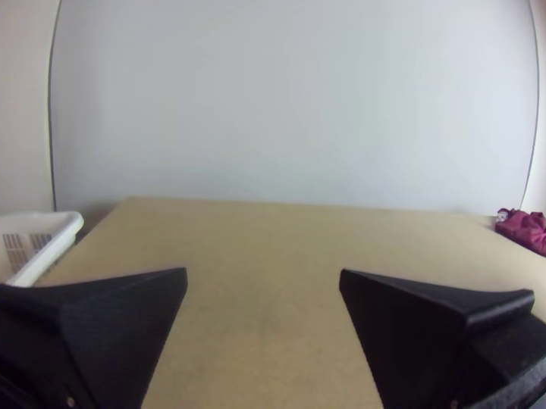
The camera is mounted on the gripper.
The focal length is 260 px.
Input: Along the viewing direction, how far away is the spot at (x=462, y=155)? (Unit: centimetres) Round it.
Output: 70 cm
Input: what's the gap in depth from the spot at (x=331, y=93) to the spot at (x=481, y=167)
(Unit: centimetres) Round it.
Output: 12 cm
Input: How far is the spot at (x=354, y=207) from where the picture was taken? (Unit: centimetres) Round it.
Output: 53 cm
